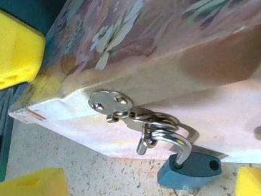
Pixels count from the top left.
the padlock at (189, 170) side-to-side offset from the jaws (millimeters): right by 18
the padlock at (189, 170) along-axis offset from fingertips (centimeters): 2.7
